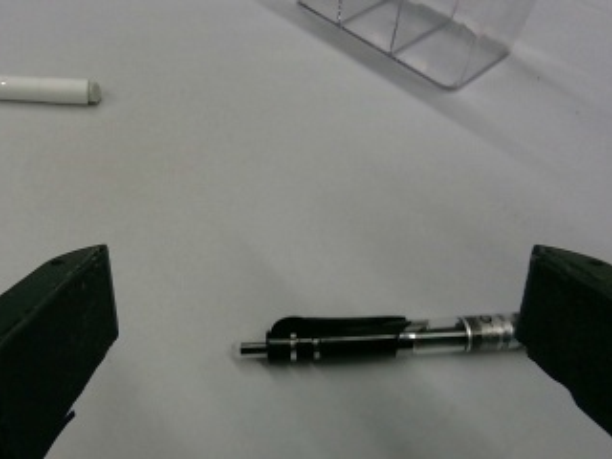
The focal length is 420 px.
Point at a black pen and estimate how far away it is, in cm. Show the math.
Pixel: (303, 339)
Edges: (379, 316), (380, 356)
Size in pixels = √((380 − 379)² + (356 − 316)²) = 40 px
Real size ≈ 1.3 cm
Depth = focal length × real size ÷ size in pixels = 420 × 1.3 ÷ 40 = 13.7 cm
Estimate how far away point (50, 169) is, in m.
0.195
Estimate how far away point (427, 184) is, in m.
0.184
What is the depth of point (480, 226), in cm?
17.1
